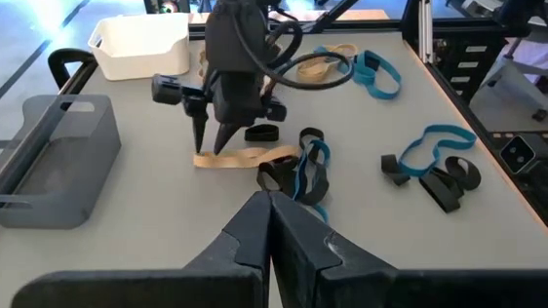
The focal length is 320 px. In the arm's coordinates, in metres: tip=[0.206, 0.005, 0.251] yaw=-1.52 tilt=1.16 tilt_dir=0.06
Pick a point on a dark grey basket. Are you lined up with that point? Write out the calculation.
Dark grey basket: at (22, 203)
Spot straight below the gripper: below the picture
Gap right in the picture ≈ -0.262 m
Gap up in the picture ≈ 0.155 m
Picture right, in the arm's axes = (cos(yaw), sin(yaw)) = (cos(-1.52), sin(-1.52)) = (0.051, -0.999)
Picture up, in the arm's axes = (-sin(yaw), cos(yaw)) = (0.999, 0.051)
Move = gap right · picture right + gap up · picture up = -0.262 · (0.051, -0.999) + 0.155 · (0.999, 0.051) = (0.141, 0.270) m
Goal = tip + move = (0.206, 0.005) + (0.141, 0.270) = (0.347, 0.275) m
Distance to move = √(0.141² + 0.270²) = 0.305 m
Lined up (within 0.02 m)? 0.305 ≥ 0.02, so no
